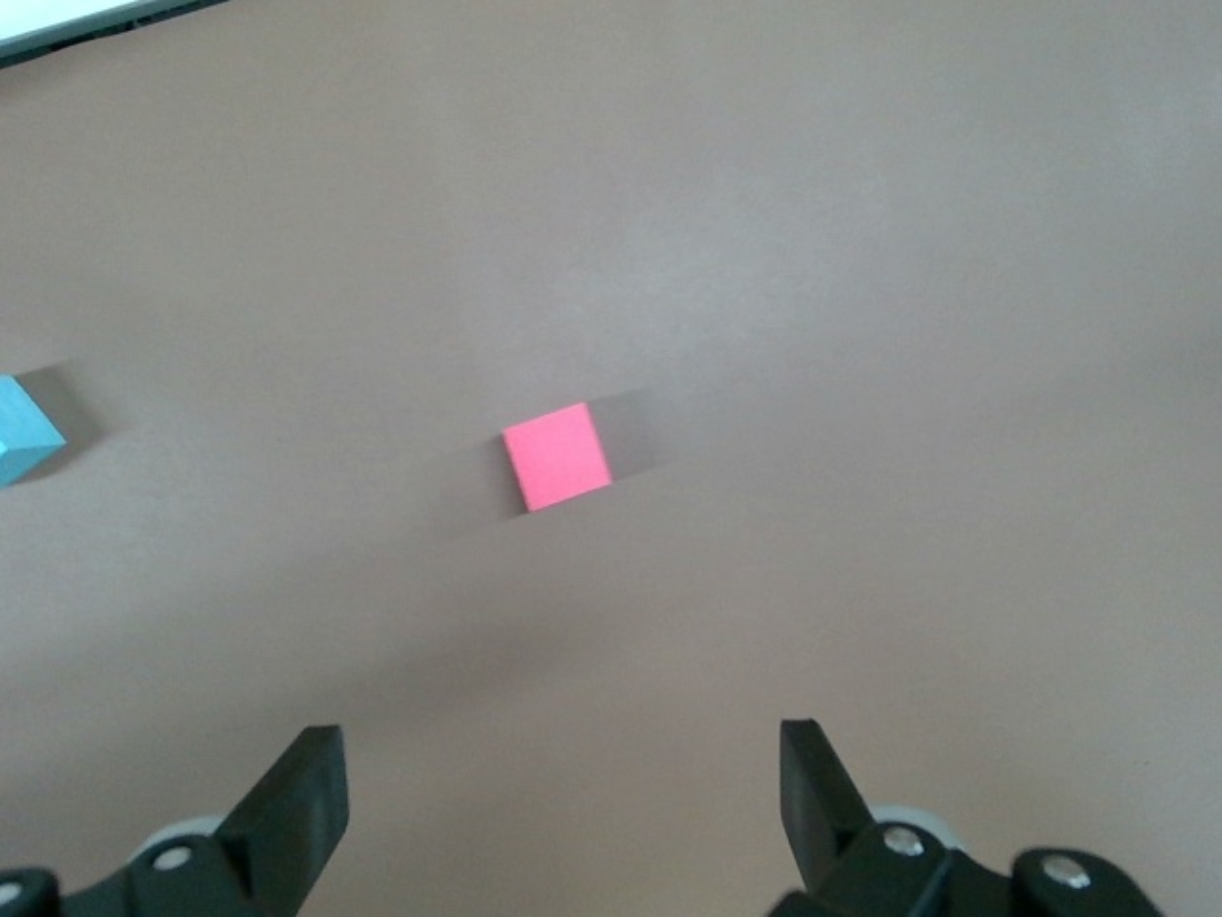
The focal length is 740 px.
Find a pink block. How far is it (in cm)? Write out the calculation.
Position in the image: (558, 457)
Edge pixels: (516, 471), (598, 443)
Size in pixels = √((598 − 516)² + (471 − 443)²) = 87 px
Physical size ≈ 5.9 cm
Depth = focal length × physical size ÷ size in pixels = 740 × 5.9 ÷ 87 = 50.2 cm
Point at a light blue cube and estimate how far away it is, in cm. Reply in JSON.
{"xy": [31, 438], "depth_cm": 51.0}
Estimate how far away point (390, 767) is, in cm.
58.1
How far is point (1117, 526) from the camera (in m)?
0.59
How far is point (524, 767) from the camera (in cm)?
58.6
